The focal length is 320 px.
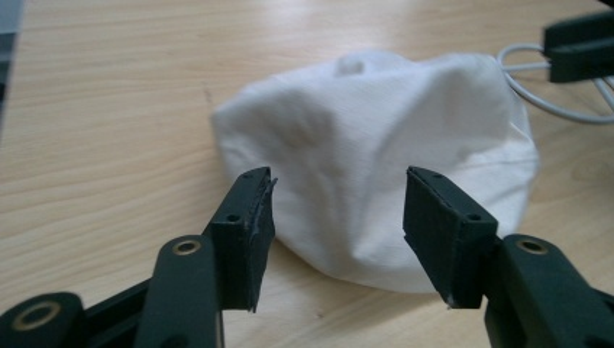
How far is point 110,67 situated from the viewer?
28.1cm

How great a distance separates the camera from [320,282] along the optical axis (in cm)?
18.4

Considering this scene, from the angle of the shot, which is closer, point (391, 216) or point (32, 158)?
point (391, 216)

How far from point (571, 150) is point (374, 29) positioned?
238mm

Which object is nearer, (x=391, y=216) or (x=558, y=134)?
(x=391, y=216)

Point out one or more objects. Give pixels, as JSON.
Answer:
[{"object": "cap", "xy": [377, 155]}]

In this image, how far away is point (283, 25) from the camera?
0.359m

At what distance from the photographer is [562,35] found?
0.748 feet

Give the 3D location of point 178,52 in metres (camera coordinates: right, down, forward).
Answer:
(-0.125, -0.118, 0.305)

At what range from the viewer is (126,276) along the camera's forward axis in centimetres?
17.4

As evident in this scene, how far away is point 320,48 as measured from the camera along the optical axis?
1.108 feet

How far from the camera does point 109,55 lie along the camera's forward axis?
291 mm

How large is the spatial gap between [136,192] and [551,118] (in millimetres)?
371

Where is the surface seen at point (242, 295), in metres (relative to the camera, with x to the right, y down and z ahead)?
(-0.015, 0.029, 0.075)

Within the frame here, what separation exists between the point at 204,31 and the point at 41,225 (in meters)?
0.240

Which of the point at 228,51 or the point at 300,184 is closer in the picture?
the point at 300,184

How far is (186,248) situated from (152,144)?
191 mm

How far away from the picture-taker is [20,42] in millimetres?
288
